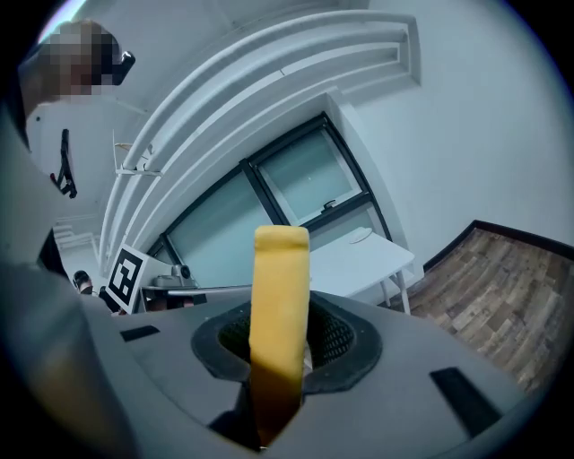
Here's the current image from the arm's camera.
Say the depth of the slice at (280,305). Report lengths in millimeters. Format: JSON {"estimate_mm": 68}
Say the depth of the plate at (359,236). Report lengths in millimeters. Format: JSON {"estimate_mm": 822}
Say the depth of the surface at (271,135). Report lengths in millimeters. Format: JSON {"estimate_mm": 1062}
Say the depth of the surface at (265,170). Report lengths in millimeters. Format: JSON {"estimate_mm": 1280}
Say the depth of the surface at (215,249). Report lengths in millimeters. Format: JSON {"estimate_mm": 1567}
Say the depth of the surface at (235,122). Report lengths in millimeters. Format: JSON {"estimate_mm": 920}
